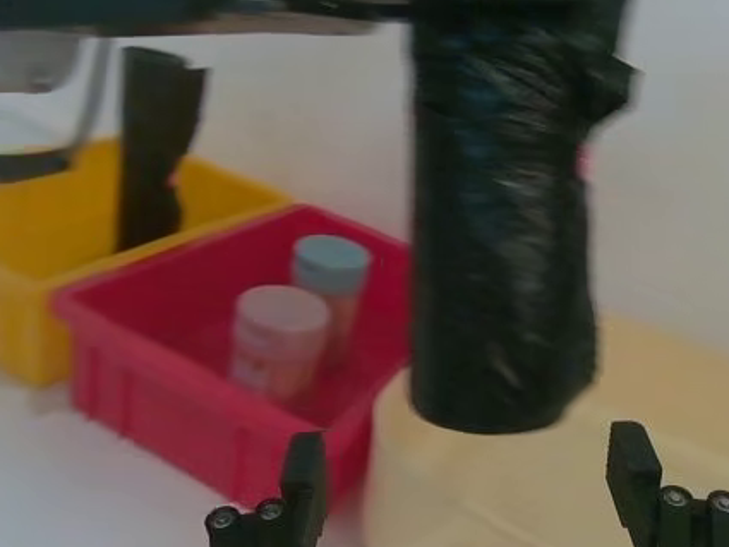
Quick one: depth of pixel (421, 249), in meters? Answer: About 0.174 meters from the camera.
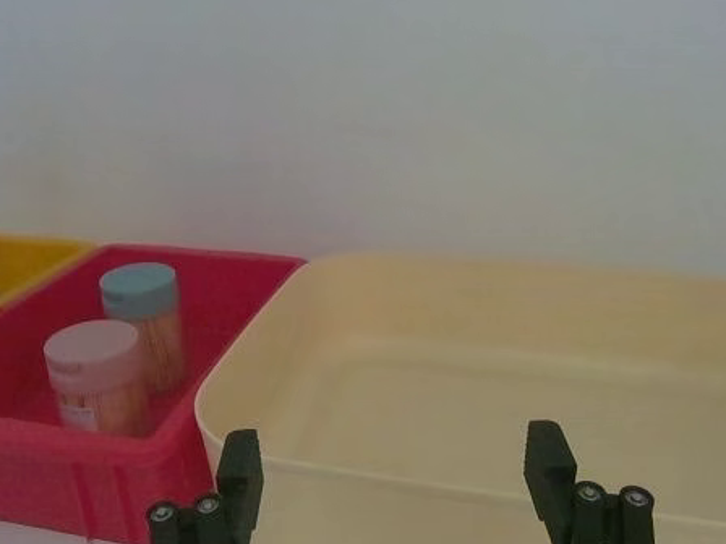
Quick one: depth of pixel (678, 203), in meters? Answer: About 0.490 meters from the camera.
